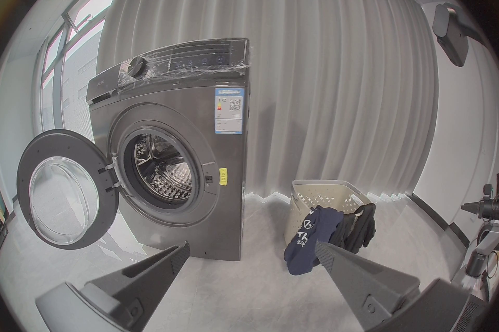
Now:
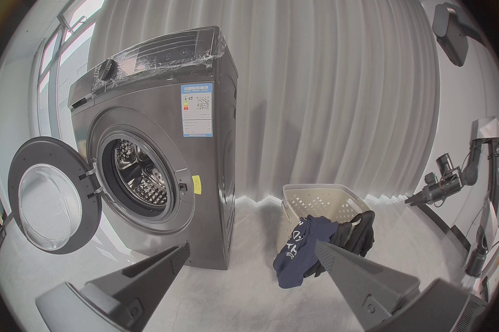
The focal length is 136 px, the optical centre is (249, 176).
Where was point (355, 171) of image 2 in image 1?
[356, 169]
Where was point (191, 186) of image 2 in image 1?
[217, 178]
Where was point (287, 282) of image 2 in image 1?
[297, 269]
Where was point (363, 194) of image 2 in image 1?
[364, 191]
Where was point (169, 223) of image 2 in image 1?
[190, 214]
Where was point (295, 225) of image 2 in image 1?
[306, 215]
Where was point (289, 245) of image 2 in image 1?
[300, 234]
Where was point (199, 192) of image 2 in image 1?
[224, 183]
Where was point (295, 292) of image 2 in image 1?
[304, 280]
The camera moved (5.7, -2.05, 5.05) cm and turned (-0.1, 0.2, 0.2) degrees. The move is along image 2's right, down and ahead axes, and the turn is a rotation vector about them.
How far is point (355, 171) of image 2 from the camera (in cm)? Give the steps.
Same point in image 1: (356, 169)
Lens distortion: too large to triangulate
Depth: about 93.3 cm
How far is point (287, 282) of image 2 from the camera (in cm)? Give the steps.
Same point in image 1: (297, 269)
Lens distortion: too large to triangulate
Depth: about 40.7 cm
